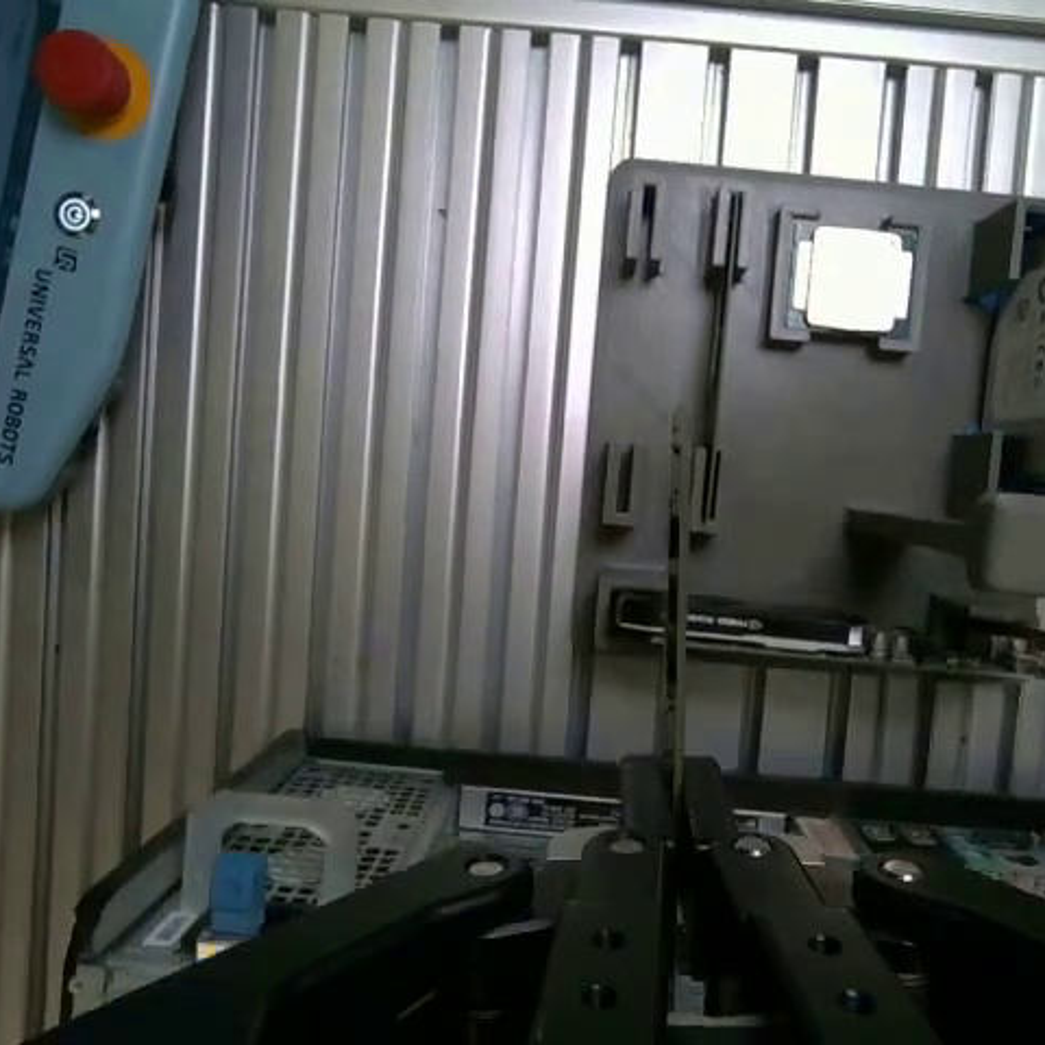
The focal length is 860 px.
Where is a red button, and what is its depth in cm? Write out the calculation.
Position in the image: (83, 77)
Opposite edges: (54, 104), (109, 49)
Apparent span = sqrt((109 - 54)^2 + (104 - 49)^2) = 78 px
Physical span ≈ 2.9 cm
Distance from the camera = focal length * physical span / apparent span = 860 * 2.9 / 78 = 32.0 cm
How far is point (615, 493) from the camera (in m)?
0.36
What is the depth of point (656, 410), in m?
0.38
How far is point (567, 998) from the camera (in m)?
0.07
